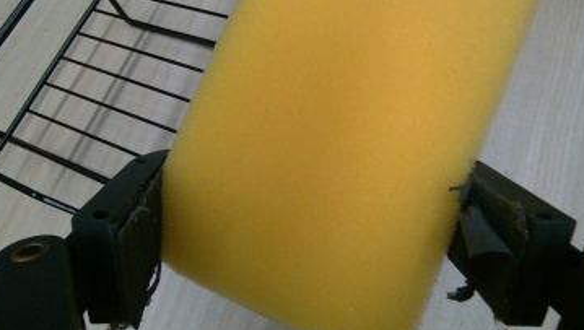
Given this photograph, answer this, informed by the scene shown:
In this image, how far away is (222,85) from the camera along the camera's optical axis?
3.27 inches

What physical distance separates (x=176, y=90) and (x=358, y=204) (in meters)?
0.177

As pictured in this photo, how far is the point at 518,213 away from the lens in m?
0.071

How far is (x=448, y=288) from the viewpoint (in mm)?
171

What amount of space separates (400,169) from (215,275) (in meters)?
0.049

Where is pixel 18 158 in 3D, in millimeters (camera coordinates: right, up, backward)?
(-176, 4, -215)

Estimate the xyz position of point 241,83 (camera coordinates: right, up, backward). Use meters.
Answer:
(-0.012, 0.019, -0.081)

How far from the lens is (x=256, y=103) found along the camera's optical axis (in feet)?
0.264

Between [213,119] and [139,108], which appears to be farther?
[139,108]

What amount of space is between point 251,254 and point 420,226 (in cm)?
3.8

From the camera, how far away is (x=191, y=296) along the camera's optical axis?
18.0cm

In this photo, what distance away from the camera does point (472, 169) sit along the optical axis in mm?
85

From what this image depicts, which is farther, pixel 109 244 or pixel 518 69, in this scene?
pixel 518 69

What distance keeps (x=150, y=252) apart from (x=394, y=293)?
5.5 cm

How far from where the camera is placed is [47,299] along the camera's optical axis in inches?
2.03

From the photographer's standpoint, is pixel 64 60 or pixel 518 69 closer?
pixel 518 69

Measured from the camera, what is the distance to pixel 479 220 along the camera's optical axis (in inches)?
3.15
